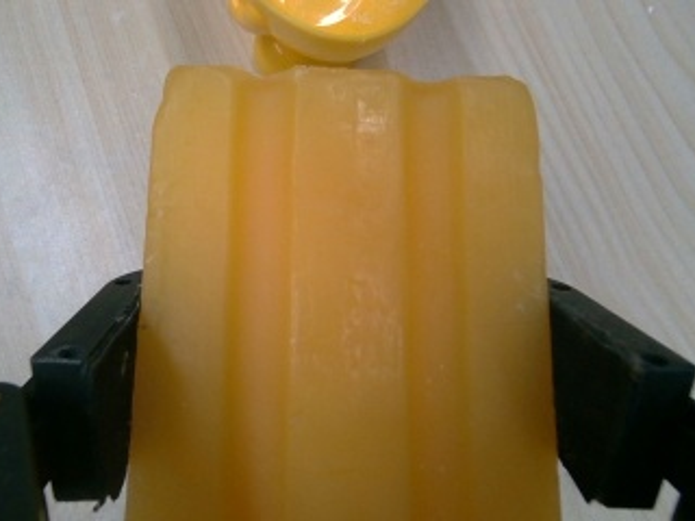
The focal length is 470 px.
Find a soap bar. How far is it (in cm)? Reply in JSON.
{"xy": [342, 396], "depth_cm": 7.2}
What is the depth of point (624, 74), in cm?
18.6
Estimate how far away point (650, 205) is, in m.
0.177
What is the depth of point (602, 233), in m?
0.174
